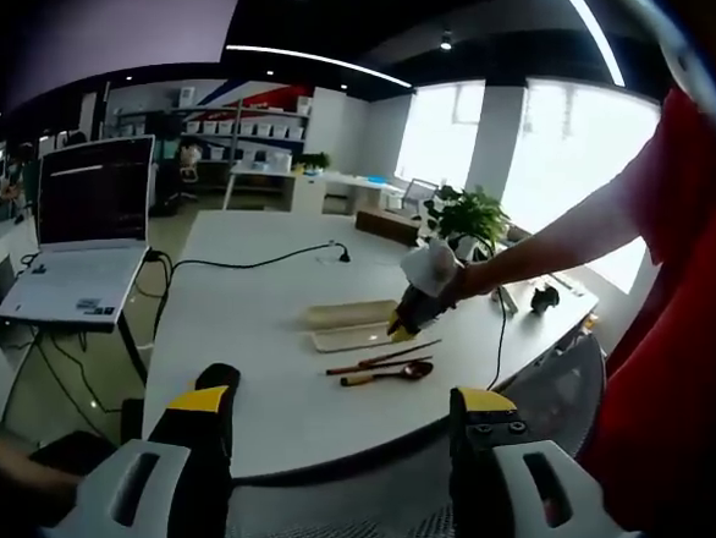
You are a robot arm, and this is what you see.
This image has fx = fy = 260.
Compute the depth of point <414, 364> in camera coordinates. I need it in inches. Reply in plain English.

Looking through the camera, point <414, 364> is about 18.6 in away.

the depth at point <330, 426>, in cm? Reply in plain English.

Point <330, 426> is at a depth of 32.6 cm.

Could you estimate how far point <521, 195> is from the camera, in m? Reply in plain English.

The distance between the lens and point <521, 195> is 2.362 m.

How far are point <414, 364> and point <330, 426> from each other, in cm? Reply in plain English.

In the real scene, point <414, 364> and point <330, 426> are separated by 21.3 cm, point to point.

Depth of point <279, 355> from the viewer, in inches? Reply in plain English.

From the viewpoint of this photo, point <279, 355> is 17.1 in away.

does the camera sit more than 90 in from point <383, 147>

yes

